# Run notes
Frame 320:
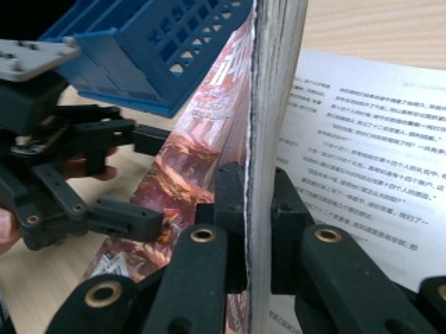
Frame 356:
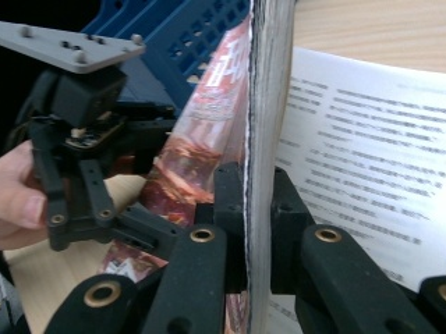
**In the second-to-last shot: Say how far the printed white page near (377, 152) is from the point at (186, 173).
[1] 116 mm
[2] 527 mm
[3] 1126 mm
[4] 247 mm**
1

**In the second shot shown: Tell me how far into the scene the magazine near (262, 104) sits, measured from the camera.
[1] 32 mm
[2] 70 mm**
2

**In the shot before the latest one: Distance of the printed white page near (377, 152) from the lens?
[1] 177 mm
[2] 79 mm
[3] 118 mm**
1

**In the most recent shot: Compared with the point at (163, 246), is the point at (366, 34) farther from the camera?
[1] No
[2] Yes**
2

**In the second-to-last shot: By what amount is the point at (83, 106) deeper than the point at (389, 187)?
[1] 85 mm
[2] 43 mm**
1

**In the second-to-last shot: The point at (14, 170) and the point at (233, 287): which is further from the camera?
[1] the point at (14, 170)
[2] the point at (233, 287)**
1

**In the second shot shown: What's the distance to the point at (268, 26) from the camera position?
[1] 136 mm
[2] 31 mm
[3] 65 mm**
3

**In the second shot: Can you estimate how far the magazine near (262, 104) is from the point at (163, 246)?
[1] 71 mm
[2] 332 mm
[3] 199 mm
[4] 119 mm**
4

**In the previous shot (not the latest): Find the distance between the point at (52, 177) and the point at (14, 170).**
24 mm

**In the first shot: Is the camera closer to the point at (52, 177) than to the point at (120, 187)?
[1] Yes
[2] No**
1

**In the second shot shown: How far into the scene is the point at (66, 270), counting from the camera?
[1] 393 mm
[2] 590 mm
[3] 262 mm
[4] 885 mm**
3

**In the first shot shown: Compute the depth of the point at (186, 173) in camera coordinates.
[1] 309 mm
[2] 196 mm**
2

